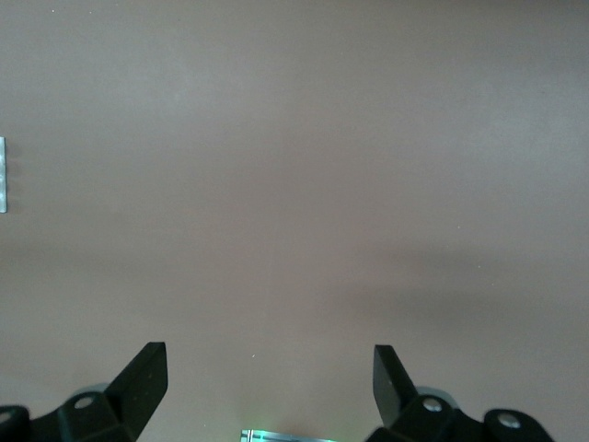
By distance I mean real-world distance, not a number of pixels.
How long would a straight line from pixel (305, 59) to pixel (571, 296) be?
=> 59.5 centimeters.
Tell me the distance between the camera and pixel (563, 329).
=> 61.5 centimeters.
Could you tell me how far apart pixel (242, 382) and pixel (378, 330) really are?
=> 27.1 centimeters.
Find the distance between pixel (292, 78) and the camera.
=> 55.5 centimeters.
How far into the scene is pixel (555, 291), counting from the camera?
=> 60.3 centimeters.
i need the depth for pixel (571, 296)
=> 60.3 centimeters.
From where this photo was taken, how far away is pixel (378, 330)?
=> 62.9 centimeters.
Which is more close to camera, pixel (305, 59) or pixel (242, 382)?
=> Pixel (305, 59).
